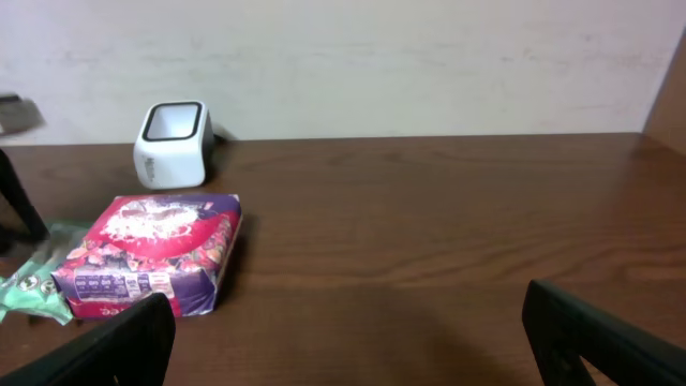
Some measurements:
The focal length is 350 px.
With a gradient filter shading the lower part of the frame, which of the scanner near (173, 142) or the red packet near (151, 255) receives heavier shading?
the red packet
If you set aside whichever of the scanner near (173, 142) and the red packet near (151, 255) is farther from the camera, is the red packet near (151, 255) what remains?
yes
If you set aside whichever of the scanner near (173, 142) and the red packet near (151, 255) is farther from the camera, is the scanner near (173, 142) what remains?
no
